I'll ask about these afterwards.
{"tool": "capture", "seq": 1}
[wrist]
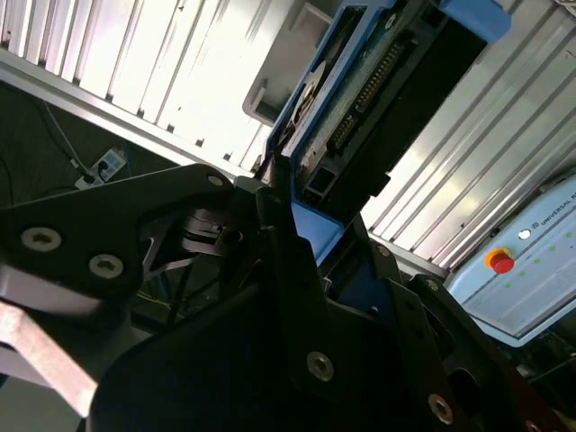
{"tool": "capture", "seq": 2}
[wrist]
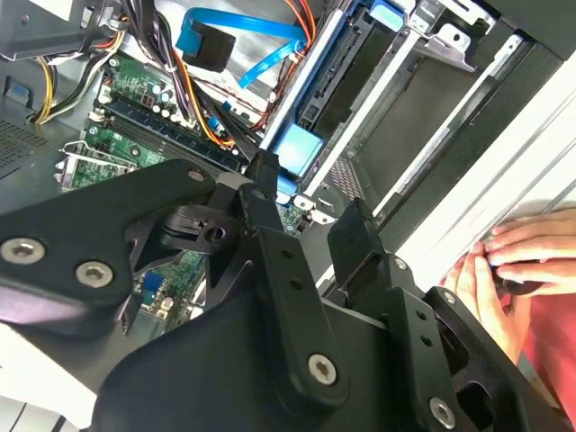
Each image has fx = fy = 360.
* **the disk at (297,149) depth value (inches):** 8.3
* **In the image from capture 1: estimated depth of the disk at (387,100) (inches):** 4.4
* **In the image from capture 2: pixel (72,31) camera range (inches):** 9.3
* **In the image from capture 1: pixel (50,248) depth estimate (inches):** 2.5
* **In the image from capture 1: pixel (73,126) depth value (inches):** 50.2
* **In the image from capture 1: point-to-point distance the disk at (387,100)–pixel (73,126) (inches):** 56.7
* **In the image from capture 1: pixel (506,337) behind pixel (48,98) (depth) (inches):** 7.6
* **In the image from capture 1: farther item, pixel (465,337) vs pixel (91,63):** pixel (91,63)
